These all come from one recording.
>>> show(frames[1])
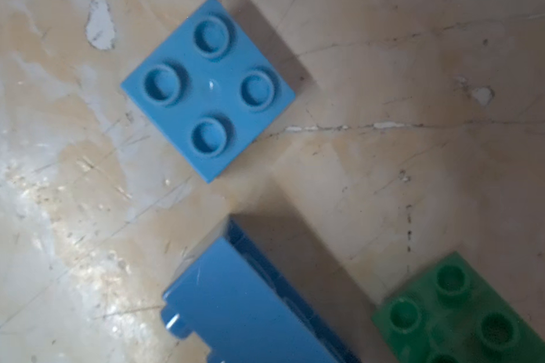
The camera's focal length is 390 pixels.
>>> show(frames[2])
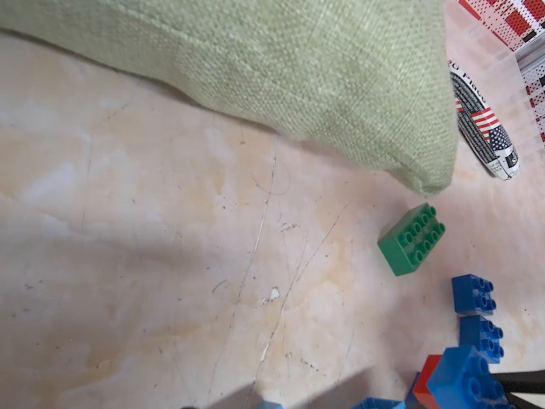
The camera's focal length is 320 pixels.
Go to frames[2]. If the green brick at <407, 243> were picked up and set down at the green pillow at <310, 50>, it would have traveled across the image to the left.
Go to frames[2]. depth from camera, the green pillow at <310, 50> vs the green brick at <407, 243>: closer
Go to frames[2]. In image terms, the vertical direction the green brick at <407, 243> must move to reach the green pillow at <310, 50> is up.
